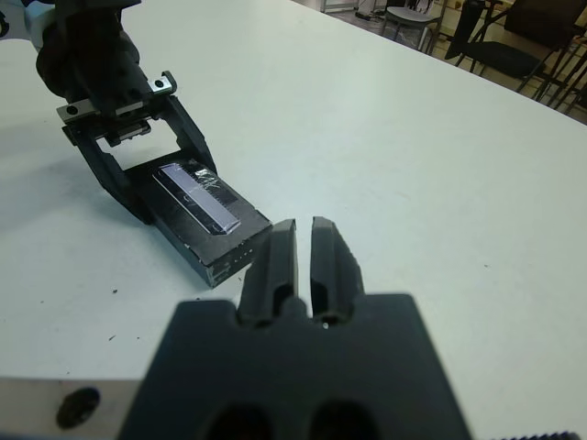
For pixel x=119, y=358 versus pixel x=382, y=246, closer to the camera is pixel x=119, y=358.
A string stretched from pixel x=87, y=45 to pixel x=119, y=358 would measure 7.9 inches.
The camera sees pixel x=308, y=33 at a depth of 20.7 inches.
Comparing pixel x=439, y=115 and pixel x=87, y=45, the smaller distance from the camera belongs to pixel x=87, y=45.
Checking pixel x=387, y=55 against pixel x=247, y=109, the one with less depth is pixel x=247, y=109.
A straight line from pixel x=439, y=115 to pixel x=382, y=246 would be 10.0 inches long.
